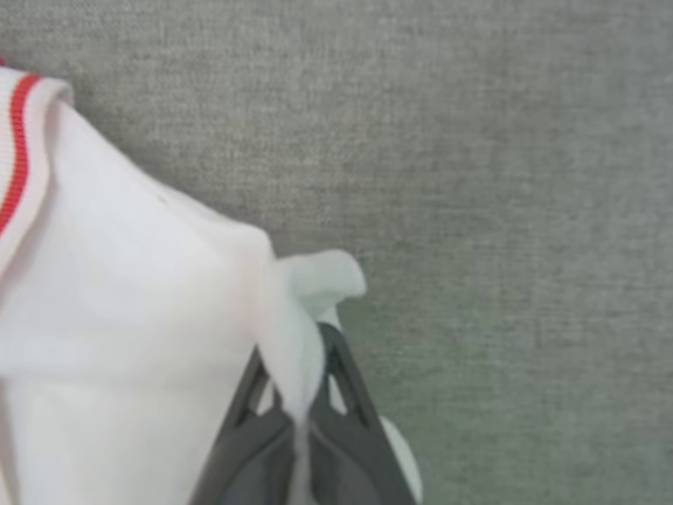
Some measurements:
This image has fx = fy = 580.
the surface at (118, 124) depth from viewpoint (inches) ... 5
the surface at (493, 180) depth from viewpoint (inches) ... 5
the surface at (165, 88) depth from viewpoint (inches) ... 5
